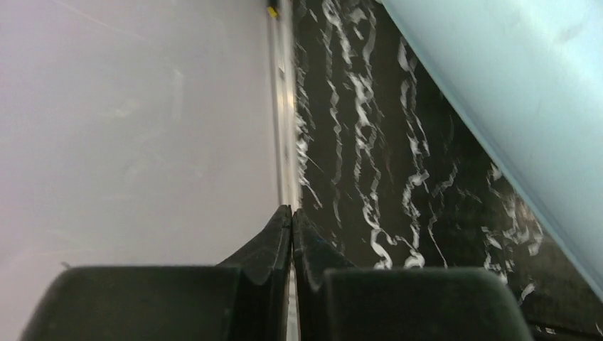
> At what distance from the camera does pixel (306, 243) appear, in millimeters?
Approx. 94 mm.
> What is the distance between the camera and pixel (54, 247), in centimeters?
Approx. 25.0 cm.
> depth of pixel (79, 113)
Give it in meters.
Approx. 0.264 m.
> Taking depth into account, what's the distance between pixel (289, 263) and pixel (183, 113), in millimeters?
Approx. 317 mm.
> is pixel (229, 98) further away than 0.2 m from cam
Yes.
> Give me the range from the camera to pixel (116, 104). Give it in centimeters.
Approx. 29.1 cm.
